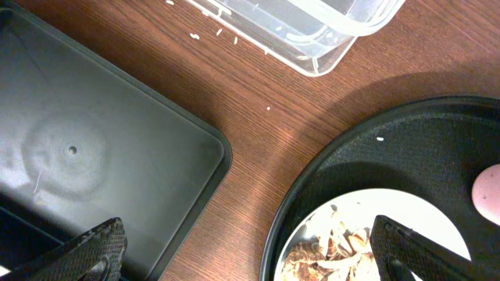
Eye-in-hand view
> Which way, and how far, should the hand shift sideways to be centered on the round black tray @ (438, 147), in millimeters? No need to be exact. Answer in JSON. Count right as positive.
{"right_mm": 186}
> Report the distance the round black tray lies ahead of the fingertips along the gripper's heading. Report lengths in millimeters. No need to be exact. Answer in JSON.
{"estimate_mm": 150}
